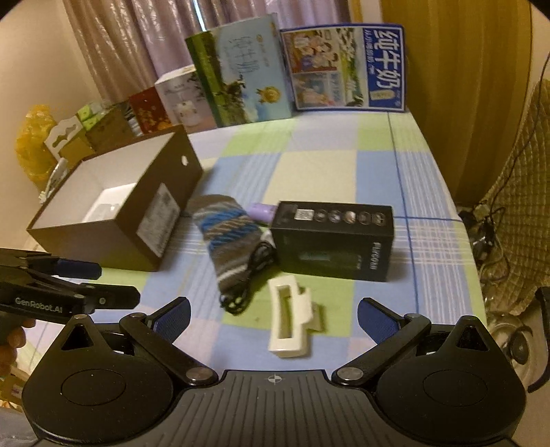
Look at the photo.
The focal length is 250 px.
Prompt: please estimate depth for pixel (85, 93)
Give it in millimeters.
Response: 1379 mm

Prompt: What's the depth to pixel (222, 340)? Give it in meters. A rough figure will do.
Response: 0.28 m

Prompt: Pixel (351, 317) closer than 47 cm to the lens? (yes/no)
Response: Yes

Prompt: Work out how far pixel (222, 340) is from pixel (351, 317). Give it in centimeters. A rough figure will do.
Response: 15 cm

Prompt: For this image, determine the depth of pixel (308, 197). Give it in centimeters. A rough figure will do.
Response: 40 cm

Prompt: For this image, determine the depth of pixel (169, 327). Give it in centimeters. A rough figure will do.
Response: 10 cm

